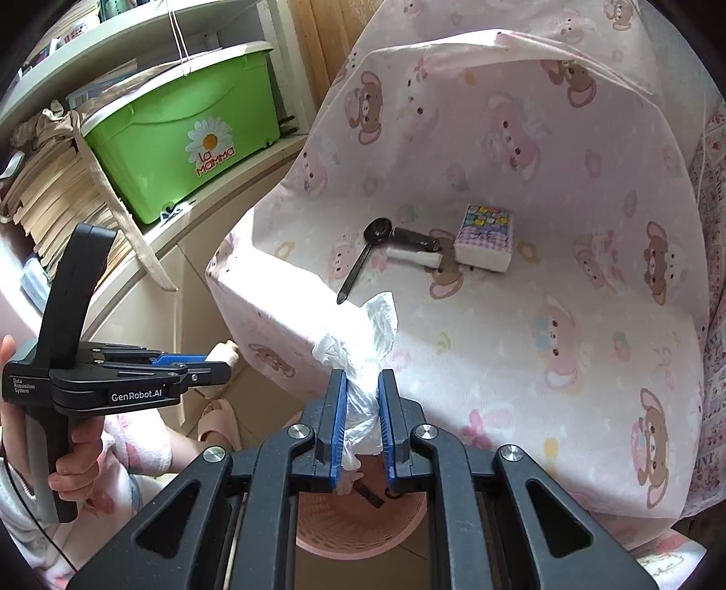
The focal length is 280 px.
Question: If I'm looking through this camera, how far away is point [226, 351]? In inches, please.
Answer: Roughly 8.4 in

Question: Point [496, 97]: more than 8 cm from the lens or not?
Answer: Yes

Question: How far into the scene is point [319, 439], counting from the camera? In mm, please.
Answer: Roughly 74 mm

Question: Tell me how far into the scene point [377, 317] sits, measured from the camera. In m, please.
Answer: Roughly 0.147 m

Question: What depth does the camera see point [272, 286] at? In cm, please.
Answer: Roughly 27.5 cm

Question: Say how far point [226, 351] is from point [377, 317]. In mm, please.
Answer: Roughly 144 mm

